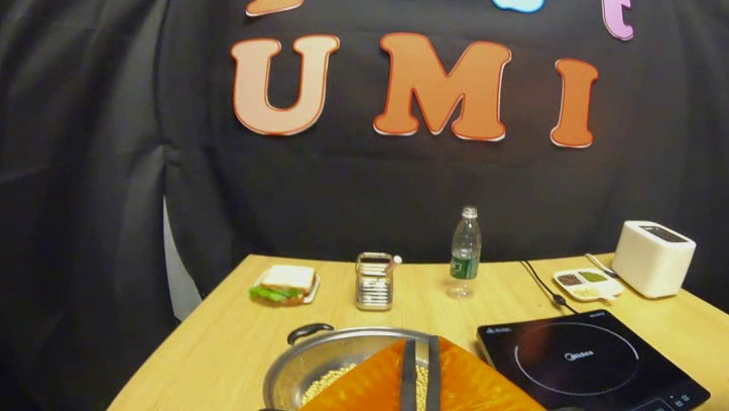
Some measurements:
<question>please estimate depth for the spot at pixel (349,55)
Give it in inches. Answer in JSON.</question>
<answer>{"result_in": 30.5}</answer>
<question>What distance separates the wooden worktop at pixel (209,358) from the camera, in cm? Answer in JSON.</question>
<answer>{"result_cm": 43.5}</answer>
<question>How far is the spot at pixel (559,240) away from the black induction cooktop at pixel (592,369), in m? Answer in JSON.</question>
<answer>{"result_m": 0.633}</answer>
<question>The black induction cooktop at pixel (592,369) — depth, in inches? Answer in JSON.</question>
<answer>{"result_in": 12.5}</answer>
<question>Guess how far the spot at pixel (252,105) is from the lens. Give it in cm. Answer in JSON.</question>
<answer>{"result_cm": 84.7}</answer>
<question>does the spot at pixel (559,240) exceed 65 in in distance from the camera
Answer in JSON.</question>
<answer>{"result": false}</answer>
